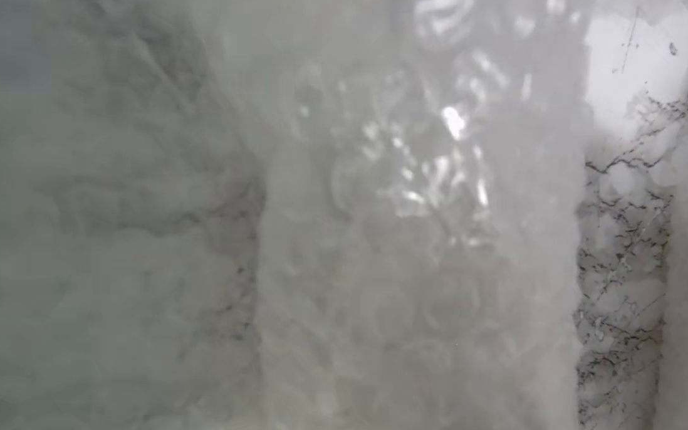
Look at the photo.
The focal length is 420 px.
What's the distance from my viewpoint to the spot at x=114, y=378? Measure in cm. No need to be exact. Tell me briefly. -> Depth: 11 cm.
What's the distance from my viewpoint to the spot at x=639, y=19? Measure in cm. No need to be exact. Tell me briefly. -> Depth: 18 cm.
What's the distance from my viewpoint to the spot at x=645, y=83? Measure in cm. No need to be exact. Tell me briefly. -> Depth: 18 cm.
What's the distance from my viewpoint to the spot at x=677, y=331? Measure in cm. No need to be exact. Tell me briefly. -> Depth: 17 cm.
